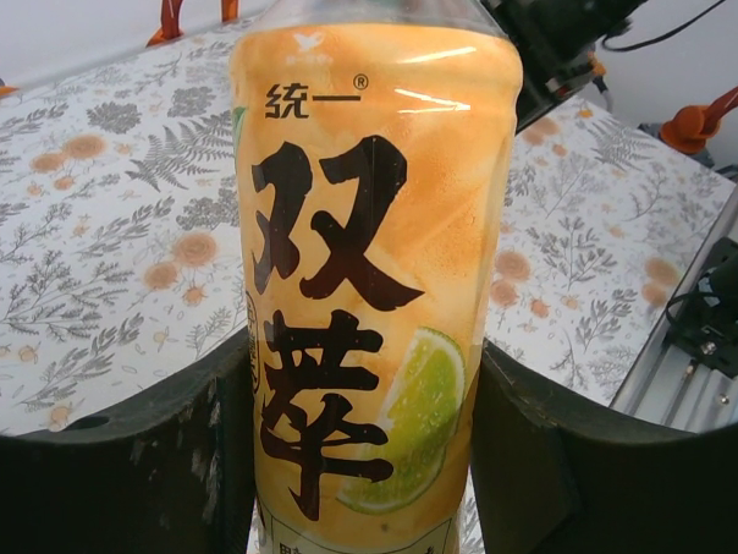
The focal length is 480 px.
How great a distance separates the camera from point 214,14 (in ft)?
2.388

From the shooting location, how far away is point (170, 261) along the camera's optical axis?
1.473 ft

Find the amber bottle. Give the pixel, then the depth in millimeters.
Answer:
[375, 223], 83 millimeters

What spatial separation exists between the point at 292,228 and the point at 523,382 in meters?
0.054

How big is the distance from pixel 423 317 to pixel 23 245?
0.478 metres

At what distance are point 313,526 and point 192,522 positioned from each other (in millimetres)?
30

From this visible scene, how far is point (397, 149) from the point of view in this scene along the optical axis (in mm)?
80

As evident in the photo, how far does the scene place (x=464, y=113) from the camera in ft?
0.266

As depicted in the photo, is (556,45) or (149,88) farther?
(149,88)

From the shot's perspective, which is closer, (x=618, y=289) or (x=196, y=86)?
(x=618, y=289)

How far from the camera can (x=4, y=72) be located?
56.0 cm

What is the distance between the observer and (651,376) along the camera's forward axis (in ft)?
1.510

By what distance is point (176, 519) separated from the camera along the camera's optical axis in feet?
0.243

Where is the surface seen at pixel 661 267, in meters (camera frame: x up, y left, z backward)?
(0.011, -0.334, -0.550)

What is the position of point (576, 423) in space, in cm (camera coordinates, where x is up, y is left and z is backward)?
(-2.2, -3.1, -7.3)

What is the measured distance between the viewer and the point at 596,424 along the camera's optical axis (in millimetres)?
72

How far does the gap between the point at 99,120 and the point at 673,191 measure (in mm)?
730

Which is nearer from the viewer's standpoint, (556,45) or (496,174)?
(496,174)
